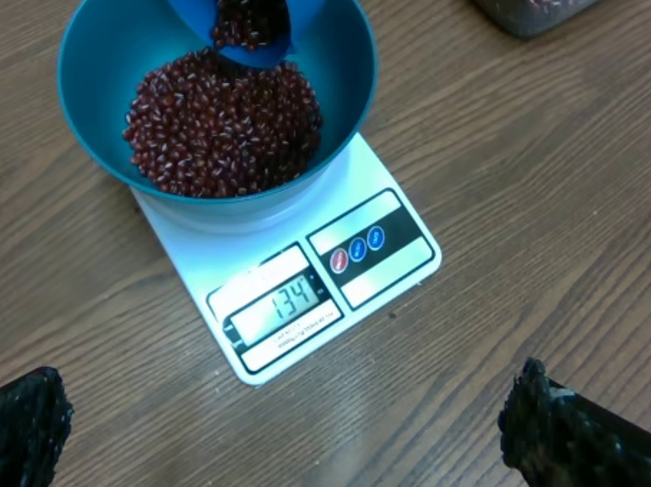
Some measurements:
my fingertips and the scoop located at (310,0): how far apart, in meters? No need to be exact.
The scoop located at (310,0) is 0.21 meters away.

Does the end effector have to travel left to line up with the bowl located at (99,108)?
yes

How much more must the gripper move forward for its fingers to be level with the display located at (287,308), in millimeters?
167 millimeters forward.

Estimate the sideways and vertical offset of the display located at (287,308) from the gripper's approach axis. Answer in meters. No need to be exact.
The gripper should go 0.01 meters left and 0.10 meters down.

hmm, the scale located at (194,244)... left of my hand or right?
Confirmed: left.

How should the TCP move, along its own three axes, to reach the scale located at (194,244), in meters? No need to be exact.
Measured from the fingertips in the gripper frame, the scale located at (194,244) lies 0.06 meters left, 0.07 meters down and 0.19 meters forward.

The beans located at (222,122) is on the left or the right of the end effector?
My answer: left.

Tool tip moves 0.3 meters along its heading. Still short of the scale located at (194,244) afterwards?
no

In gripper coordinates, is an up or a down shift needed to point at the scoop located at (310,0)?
In the gripper's own frame, pointing straight at the scoop located at (310,0) requires the gripper to move up.

